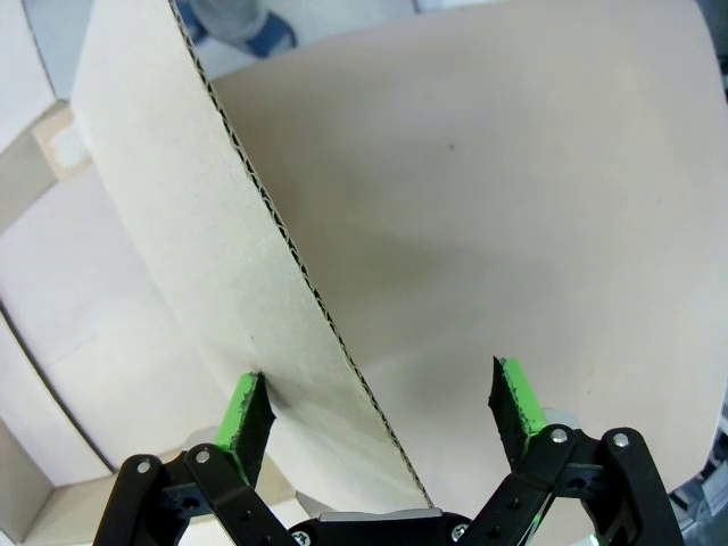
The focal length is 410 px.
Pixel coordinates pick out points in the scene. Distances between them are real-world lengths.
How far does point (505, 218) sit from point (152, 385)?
0.305 metres

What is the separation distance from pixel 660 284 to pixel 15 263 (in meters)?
0.573

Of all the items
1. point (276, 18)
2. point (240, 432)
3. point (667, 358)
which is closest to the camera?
point (240, 432)

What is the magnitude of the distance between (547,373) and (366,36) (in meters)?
0.301

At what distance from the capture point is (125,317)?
0.936ft

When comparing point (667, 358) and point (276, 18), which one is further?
point (667, 358)

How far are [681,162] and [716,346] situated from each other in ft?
0.719

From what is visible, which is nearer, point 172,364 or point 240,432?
point 240,432

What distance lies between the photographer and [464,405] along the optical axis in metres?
0.330

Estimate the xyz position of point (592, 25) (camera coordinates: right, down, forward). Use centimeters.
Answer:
(17.8, -20.1, 24.6)

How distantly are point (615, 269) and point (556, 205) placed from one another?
0.273ft

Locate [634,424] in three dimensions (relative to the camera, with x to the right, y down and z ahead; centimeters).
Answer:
(28.6, 15.2, 35.7)

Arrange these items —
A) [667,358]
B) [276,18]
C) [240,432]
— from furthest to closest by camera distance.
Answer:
1. [667,358]
2. [276,18]
3. [240,432]

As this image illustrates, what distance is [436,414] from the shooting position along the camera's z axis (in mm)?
330

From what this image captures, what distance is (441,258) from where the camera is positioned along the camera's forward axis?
0.293m

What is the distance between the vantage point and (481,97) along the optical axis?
261mm

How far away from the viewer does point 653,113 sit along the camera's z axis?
0.878ft

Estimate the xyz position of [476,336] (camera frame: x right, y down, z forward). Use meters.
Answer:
(0.086, 0.042, 0.312)

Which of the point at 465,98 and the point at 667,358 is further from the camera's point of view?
the point at 667,358

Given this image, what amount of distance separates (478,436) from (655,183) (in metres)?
0.271

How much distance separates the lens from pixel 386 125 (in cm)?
26.4

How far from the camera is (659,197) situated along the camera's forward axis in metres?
0.288

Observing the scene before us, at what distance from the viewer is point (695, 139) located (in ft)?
0.902
